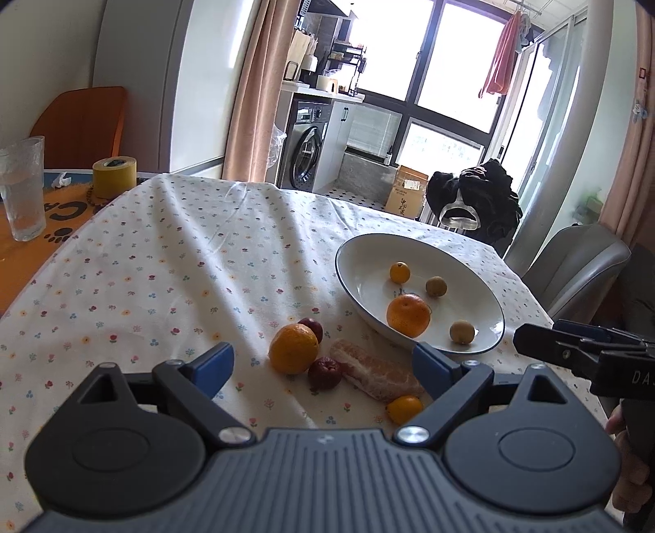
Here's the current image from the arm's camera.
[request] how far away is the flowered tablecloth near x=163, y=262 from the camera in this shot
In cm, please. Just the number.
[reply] 30.0
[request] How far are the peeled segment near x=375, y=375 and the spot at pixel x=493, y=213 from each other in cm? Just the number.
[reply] 114.4
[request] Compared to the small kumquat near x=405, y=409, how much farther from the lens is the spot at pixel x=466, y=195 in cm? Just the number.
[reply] 95.9
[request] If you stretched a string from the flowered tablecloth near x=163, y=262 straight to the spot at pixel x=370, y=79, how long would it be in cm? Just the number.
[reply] 286.7
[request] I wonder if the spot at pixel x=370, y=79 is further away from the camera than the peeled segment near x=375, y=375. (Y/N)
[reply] Y
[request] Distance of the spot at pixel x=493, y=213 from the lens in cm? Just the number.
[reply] 110.2
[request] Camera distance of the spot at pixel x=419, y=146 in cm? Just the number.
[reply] 259.7
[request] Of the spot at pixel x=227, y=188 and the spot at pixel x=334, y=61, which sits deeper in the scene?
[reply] spot at pixel x=334, y=61
